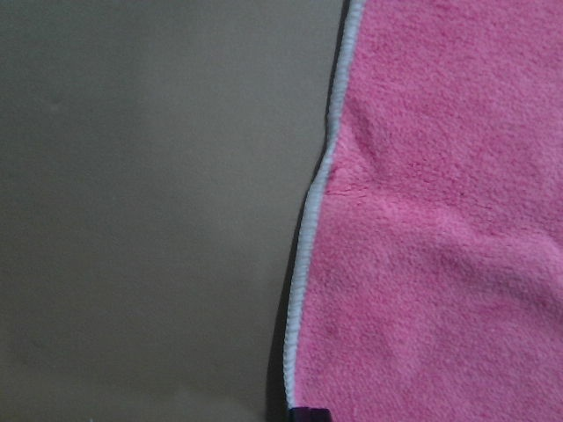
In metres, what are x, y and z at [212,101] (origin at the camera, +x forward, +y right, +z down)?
(0.169, -0.029, -0.046)

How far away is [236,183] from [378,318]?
0.080 m

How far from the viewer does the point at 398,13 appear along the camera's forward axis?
0.583 feet

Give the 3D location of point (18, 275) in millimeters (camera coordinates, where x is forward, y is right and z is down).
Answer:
(159, -103, 24)

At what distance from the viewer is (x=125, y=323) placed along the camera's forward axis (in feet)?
0.532

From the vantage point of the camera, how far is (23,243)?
0.160 meters

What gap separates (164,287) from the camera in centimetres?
16.4

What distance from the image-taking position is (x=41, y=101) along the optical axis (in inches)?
6.41

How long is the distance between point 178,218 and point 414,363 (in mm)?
113

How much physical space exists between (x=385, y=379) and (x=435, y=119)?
11.1 cm

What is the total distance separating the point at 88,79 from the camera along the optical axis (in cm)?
16.5

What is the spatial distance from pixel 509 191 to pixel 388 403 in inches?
4.06

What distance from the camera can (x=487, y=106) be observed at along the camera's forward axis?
17.9cm

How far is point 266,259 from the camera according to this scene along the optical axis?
168 mm

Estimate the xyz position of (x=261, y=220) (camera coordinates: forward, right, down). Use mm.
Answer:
(169, -8, 3)

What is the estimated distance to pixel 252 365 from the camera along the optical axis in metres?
0.166

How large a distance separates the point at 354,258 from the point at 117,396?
109 mm

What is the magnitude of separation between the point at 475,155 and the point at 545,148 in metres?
0.034
